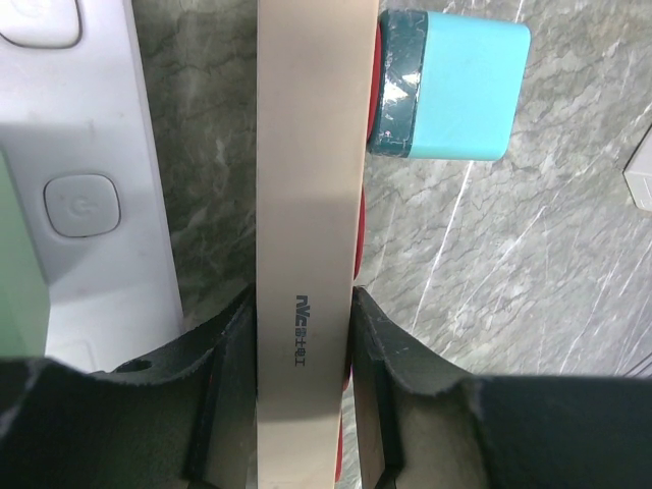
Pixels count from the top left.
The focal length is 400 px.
**If you stood facing the lens, would the beige power strip at (x=316, y=45) be on your right compared to the white power strip at (x=75, y=124)?**
No

**Which horizontal direction in the image must a gripper holding the beige power strip at (x=316, y=45) go to deliver it to the white power strip at (x=75, y=124), left or right?**
Left

